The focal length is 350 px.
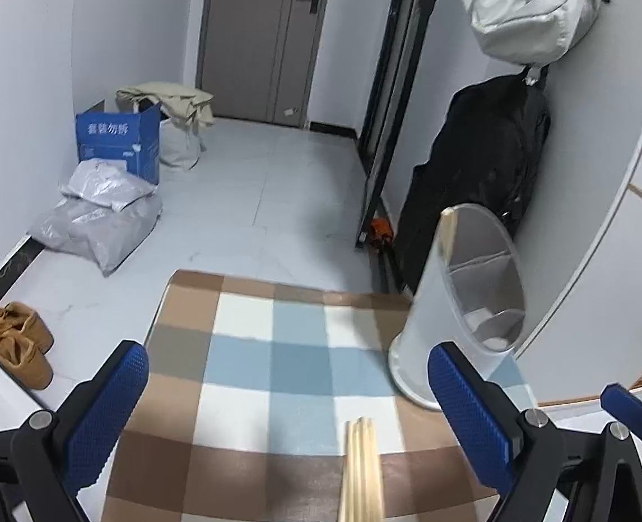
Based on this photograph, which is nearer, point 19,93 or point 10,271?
point 19,93

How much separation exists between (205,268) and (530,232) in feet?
2.974

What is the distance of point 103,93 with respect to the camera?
1.140 m

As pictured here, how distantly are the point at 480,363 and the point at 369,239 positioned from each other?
103.5 centimetres

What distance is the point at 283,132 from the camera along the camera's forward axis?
7.621 feet

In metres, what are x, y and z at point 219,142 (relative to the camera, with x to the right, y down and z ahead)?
(-0.602, -0.715, 1.926)

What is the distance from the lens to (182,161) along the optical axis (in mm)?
1519

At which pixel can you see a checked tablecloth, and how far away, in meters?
(265, 352), 0.345 meters

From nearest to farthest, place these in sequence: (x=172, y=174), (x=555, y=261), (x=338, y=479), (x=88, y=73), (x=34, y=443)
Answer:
(x=34, y=443)
(x=338, y=479)
(x=555, y=261)
(x=88, y=73)
(x=172, y=174)

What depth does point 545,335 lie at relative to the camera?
52.2 centimetres

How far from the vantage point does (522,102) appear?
47.9cm

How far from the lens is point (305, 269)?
115.3 centimetres

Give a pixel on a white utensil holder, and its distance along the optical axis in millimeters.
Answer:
(445,318), 270 millimeters

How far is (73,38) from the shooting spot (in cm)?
79.7

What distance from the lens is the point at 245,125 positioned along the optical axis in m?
2.305

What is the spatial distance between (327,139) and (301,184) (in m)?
0.884

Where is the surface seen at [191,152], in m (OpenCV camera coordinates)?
(-0.621, -0.528, 1.530)

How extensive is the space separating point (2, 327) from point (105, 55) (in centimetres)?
116.4

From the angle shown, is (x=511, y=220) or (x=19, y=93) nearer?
(x=511, y=220)
